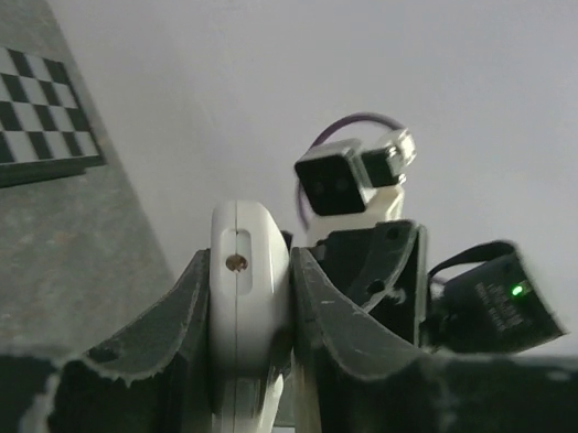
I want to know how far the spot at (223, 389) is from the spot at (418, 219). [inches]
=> My estimate is 30.0 inches.
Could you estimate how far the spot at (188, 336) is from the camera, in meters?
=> The spot at (188, 336) sits about 0.083 meters away.
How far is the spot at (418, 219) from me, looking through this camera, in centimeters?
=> Somewhere near 83.3 centimeters.
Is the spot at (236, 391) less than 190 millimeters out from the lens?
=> yes
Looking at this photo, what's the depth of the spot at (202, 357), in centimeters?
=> 9.7 centimeters from the camera.
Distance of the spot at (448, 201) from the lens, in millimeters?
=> The camera is 824 millimeters from the spot at (448, 201).
